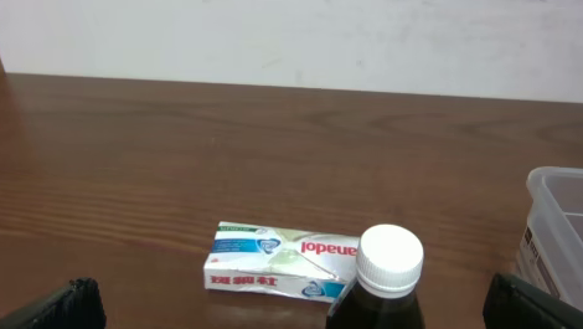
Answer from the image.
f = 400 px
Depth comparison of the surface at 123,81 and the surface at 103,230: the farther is the surface at 123,81.
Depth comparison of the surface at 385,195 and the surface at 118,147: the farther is the surface at 118,147.
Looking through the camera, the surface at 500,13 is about 534 millimeters away.
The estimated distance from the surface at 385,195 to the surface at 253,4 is 339 millimeters.
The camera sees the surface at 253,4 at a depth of 565 millimeters.
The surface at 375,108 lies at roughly 565 millimeters from the camera.
